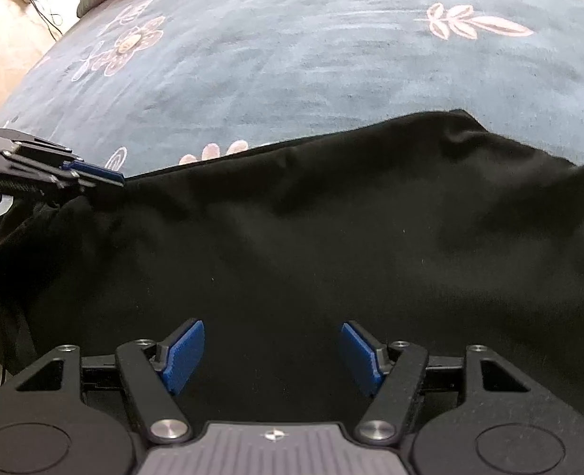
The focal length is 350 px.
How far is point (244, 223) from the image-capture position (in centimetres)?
23.4

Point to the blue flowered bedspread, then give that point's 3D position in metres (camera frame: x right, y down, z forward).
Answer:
[310,53], at (0.019, -0.182, 0.315)

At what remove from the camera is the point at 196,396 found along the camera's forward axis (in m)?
0.190

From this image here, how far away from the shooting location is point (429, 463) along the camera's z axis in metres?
0.047

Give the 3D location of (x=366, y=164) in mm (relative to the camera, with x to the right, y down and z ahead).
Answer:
(48, -47, 219)

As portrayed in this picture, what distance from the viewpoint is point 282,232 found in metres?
0.221

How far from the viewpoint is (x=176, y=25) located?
1.533 feet

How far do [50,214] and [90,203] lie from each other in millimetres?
55

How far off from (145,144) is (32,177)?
137 millimetres

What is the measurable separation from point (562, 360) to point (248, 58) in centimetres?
37.7

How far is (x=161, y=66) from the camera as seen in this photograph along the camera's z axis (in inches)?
16.03

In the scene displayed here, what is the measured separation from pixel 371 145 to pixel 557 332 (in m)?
0.159

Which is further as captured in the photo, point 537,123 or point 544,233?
point 537,123

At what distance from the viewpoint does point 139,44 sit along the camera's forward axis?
1.591ft

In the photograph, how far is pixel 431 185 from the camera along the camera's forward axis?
0.199 m

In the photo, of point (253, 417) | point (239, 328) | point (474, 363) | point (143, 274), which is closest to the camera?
point (474, 363)

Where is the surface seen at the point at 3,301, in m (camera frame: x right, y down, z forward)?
(-0.307, 0.066, 0.279)

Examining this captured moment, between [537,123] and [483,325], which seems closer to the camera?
[483,325]
